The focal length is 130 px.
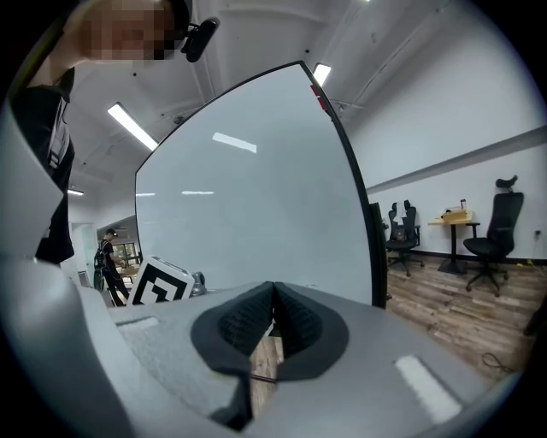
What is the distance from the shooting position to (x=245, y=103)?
36.2 cm

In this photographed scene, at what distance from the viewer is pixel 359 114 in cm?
208.2

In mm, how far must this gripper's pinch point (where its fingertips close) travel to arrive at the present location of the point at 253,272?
284

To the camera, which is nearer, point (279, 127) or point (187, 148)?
point (279, 127)

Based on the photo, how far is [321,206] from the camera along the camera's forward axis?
0.307 m

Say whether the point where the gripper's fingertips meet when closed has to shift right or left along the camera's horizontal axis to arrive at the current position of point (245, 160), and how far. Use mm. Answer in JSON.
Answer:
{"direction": "left", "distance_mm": 77}

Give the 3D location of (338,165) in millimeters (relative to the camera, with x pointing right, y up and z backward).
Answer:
(164, 130, -292)

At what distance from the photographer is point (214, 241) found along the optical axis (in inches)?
15.79

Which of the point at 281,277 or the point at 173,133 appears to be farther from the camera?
the point at 173,133

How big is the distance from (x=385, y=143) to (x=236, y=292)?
123.32 inches

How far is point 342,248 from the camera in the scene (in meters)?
0.295

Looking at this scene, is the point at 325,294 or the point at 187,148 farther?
the point at 187,148

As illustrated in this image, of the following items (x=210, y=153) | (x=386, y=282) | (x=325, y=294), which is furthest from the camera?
(x=210, y=153)

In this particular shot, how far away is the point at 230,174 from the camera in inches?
14.88

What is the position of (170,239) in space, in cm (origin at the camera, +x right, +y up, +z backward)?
(-45.9, -9.8, -48.0)

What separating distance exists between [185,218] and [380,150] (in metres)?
3.176

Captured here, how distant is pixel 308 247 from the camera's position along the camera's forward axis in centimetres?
31.9

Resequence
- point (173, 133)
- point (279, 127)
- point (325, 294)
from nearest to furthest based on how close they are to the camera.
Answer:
point (325, 294) → point (279, 127) → point (173, 133)

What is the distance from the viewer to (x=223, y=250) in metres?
0.392

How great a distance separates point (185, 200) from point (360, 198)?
574mm

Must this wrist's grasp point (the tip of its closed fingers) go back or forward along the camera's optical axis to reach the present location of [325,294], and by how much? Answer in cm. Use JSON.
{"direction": "back", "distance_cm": 2.6}

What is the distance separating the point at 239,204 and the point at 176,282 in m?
0.284

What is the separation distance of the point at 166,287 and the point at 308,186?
329 mm

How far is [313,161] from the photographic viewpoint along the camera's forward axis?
1.017 ft

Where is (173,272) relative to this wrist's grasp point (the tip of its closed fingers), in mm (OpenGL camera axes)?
(-99, -5, -2)

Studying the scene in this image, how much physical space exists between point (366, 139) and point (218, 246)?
3.331 metres

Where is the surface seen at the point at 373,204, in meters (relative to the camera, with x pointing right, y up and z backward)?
(0.238, 0.031, -0.265)
